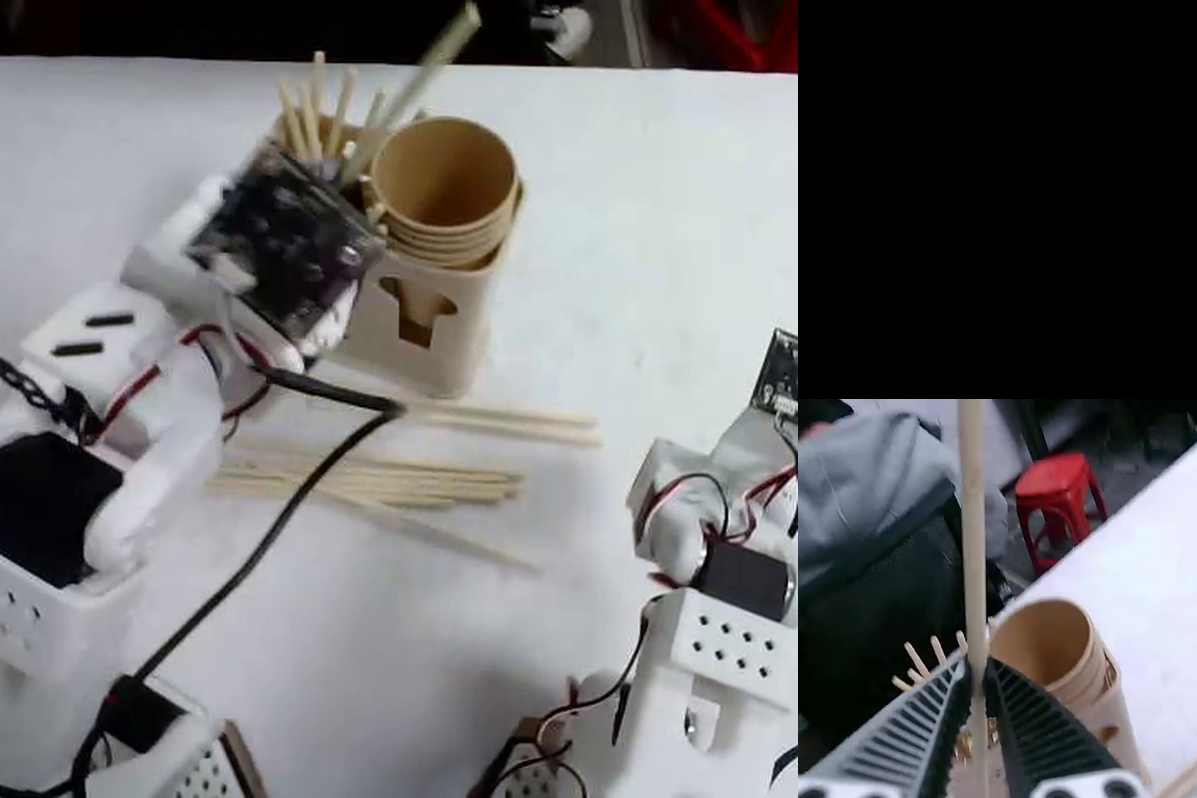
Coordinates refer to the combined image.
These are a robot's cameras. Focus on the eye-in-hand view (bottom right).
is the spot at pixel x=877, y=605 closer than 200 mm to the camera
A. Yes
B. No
B
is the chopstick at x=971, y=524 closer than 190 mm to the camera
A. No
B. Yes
B
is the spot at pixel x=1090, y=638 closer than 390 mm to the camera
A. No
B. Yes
B
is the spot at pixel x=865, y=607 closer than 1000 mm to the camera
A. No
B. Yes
B
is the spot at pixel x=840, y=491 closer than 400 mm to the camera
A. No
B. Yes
A
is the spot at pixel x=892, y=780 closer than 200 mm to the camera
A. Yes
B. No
A
